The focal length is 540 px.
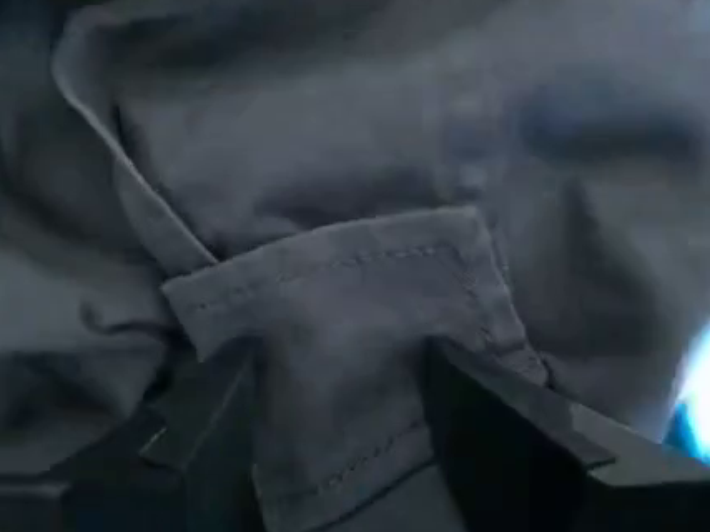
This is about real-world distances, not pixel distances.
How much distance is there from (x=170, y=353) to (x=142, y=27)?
0.231 ft

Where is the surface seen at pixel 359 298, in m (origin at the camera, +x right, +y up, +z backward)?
(0.001, -0.007, -0.112)

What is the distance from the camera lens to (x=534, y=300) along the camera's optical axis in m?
0.121

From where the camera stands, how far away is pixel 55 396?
0.403ft

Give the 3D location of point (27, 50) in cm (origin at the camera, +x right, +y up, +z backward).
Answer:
(-7.3, 4.8, -11.2)

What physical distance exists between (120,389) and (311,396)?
4.5cm

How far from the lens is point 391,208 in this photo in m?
0.116

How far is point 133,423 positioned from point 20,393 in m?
0.078

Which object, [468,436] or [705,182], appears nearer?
[468,436]

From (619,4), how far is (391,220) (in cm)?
6.3

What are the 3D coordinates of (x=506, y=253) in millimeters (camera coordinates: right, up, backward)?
(32, 3, -119)

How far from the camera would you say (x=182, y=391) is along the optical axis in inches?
3.02

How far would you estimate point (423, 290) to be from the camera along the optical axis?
11.4cm

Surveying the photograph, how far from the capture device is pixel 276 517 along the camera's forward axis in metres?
0.113

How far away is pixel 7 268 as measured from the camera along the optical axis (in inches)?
4.41

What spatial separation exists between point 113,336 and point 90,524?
0.084 metres

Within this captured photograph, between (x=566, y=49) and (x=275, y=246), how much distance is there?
0.232ft

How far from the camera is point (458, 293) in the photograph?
0.375 ft

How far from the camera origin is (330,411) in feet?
0.368
